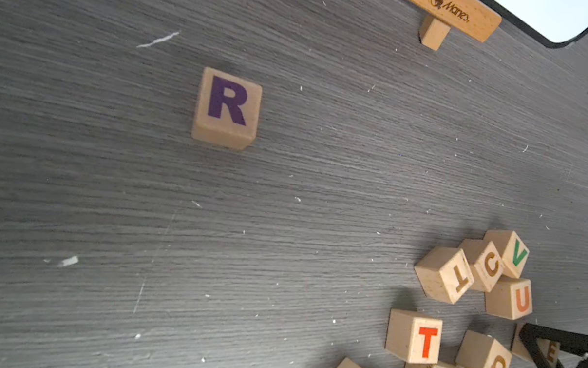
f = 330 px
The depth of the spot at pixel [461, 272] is 230 mm.
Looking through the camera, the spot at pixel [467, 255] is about 252 mm away.
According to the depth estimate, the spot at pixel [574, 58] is 385 mm from the camera.
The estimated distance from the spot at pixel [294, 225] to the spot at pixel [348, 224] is 42 mm.
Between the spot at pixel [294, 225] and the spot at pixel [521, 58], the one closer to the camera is the spot at pixel [294, 225].
